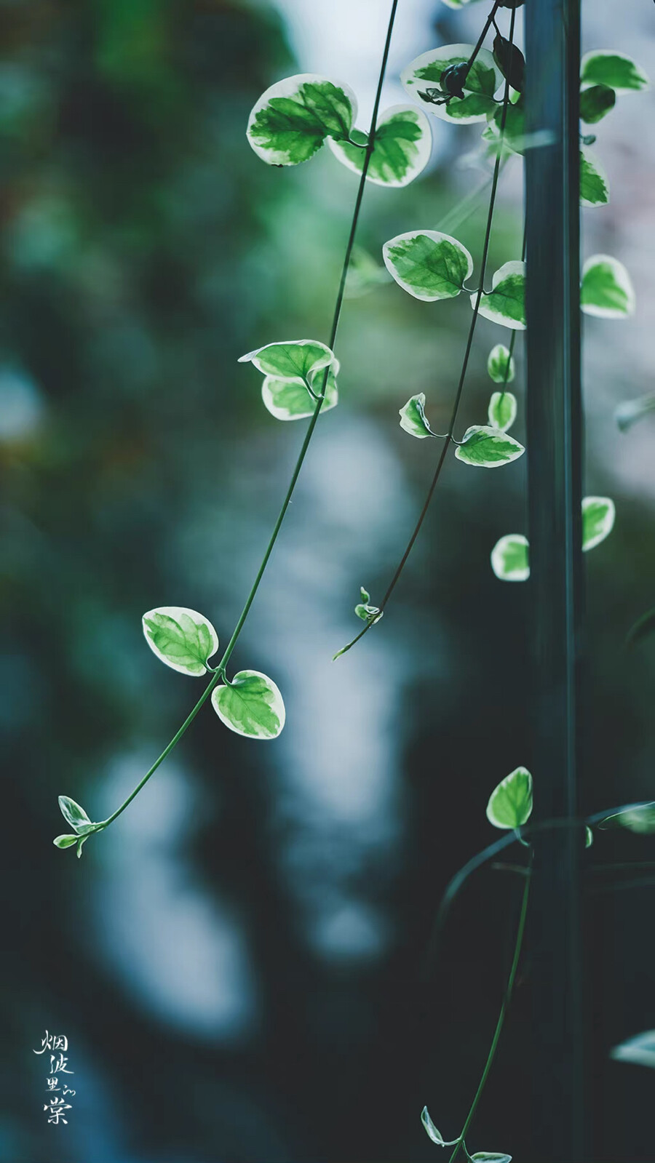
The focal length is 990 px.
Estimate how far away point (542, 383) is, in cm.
27.8
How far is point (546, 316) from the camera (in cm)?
27.9
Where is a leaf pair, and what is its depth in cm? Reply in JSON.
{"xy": [332, 122], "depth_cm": 33.8}
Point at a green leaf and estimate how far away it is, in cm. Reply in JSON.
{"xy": [299, 118], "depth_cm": 33.7}
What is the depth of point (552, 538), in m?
0.277
